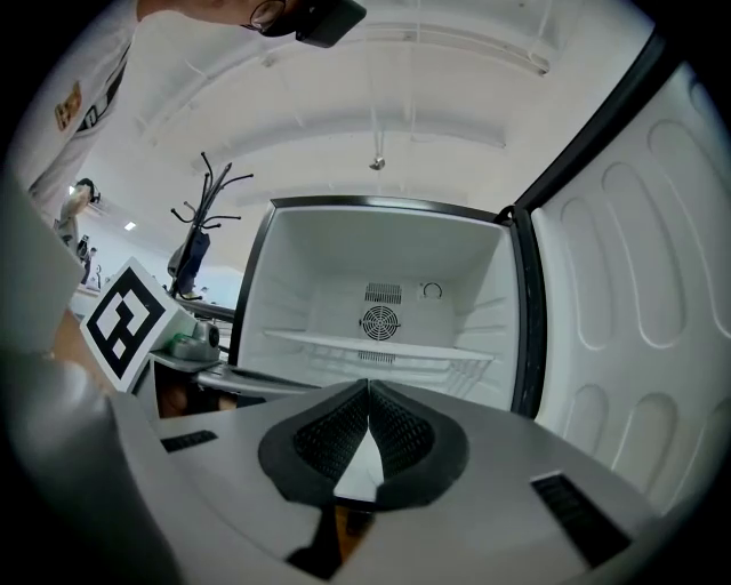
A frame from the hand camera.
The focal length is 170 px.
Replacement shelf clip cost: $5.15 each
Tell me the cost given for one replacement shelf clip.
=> One replacement shelf clip costs $5.15.
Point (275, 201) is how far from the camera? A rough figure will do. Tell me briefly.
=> About 11 in.
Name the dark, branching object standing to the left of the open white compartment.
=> A coat rack
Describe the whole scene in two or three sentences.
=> A gripper with dark, textured fingers points towards an open, empty white fridge or freezer compartment with a shelf and a round vent at the back. A coat rack and a black-and-white square marker are on the left, and part of a person's arm reaches in at the top left. The room has a high white ceiling, and other people are visible in the background.
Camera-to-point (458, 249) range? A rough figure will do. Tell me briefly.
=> 12 in.
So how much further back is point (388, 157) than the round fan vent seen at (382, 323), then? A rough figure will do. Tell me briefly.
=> Close to 82 in.
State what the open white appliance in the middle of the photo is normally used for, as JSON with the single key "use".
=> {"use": "keeping food and drinks cold"}
